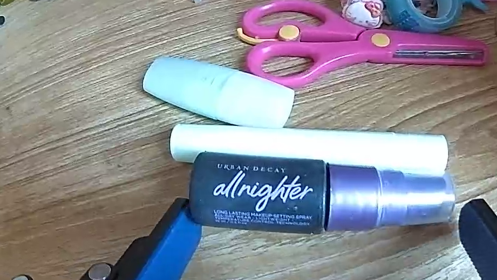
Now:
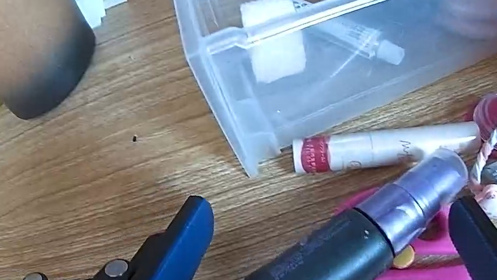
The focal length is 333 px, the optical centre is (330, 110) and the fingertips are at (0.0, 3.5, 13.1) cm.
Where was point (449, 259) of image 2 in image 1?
[329, 43]
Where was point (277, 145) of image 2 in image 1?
out of view
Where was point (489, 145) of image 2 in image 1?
out of view
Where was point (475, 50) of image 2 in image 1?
out of view
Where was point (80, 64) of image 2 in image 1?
out of view
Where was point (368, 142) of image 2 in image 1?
out of view
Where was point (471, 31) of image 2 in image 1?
out of view
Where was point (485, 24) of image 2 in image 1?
out of view
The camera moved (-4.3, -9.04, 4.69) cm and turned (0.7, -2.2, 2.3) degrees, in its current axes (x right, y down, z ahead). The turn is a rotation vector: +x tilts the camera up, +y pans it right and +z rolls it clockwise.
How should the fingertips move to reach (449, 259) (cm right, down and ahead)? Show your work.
In image 1: (329, 43)
Lens distortion: too large to triangulate
Depth ≈ 11.6 cm
Right of the camera ≈ 4.7 cm
Down from the camera ≈ 5.9 cm
From the fingertips = (right, down, depth) - fingertips = (4.7, 5.9, 11.6) - (0.0, 3.5, 13.1) = (4.7, 2.4, -1.5) cm
Between the fingers? no
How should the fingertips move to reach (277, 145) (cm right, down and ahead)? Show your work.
In image 1: out of view, so can't triangulate
Depth ≈ 14.0 cm
Right of the camera = (x - centre x) * depth / focal length = (277 - 330) * 14.0 / 333 = -2.2 cm
Down from the camera = (y - centre y) * depth / focal length = (145 - 110) * 14.0 / 333 = 1.5 cm
From the fingertips = (right, down, depth) - fingertips = (-2.2, 1.5, 14.0) - (0.0, 3.5, 13.1) = (-2.2, -2.0, 0.9) cm
Between the fingers? maybe
